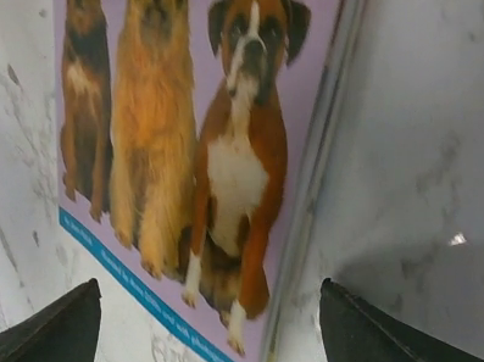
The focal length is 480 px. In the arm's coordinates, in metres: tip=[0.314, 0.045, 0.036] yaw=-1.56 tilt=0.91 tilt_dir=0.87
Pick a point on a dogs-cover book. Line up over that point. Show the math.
Dogs-cover book: pixel (193, 37)
Going straight down, the gripper lands at: (234, 283)
Gap right in the picture ≈ -0.020 m
Gap up in the picture ≈ 0.076 m
Picture right, in the arm's axes = (cos(yaw), sin(yaw)) = (cos(-1.56), sin(-1.56)) = (0.011, -1.000)
Picture up, in the arm's axes = (-sin(yaw), cos(yaw)) = (1.000, 0.011)
Move = gap right × picture right + gap up × picture up = -0.020 × (0.011, -1.000) + 0.076 × (1.000, 0.011) = (0.076, 0.021) m
Goal = tip + move = (0.314, 0.045) + (0.076, 0.021) = (0.390, 0.066) m
Distance to move = √(0.076² + 0.021²) = 0.079 m
Lined up before moving (within 0.02 m)? 0.079 ≥ 0.02, so no
